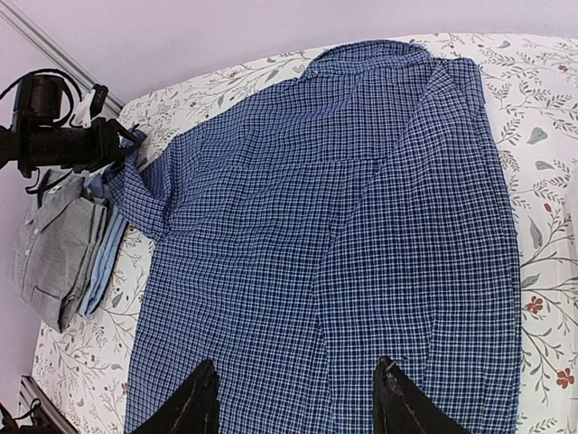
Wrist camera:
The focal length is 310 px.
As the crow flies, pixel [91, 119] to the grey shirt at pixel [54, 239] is 20cm.
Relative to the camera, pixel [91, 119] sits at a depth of 40cm.
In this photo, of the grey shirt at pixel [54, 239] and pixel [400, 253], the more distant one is the grey shirt at pixel [54, 239].
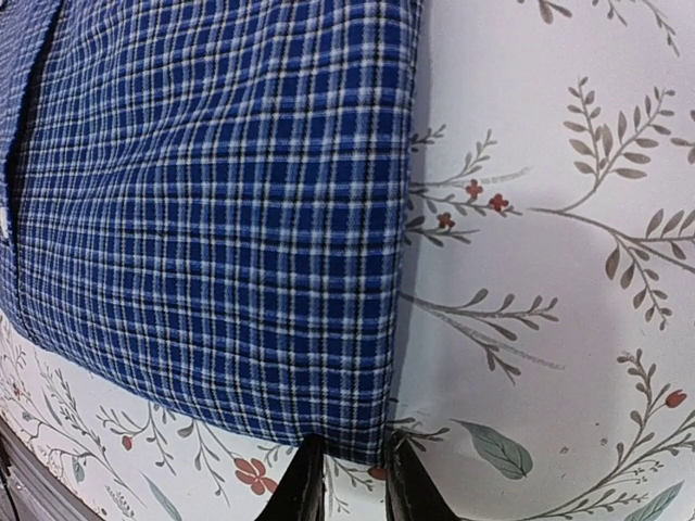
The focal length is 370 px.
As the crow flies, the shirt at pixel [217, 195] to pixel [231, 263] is 2cm.
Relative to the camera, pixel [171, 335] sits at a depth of 10cm.
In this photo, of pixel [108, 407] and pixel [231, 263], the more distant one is pixel [108, 407].
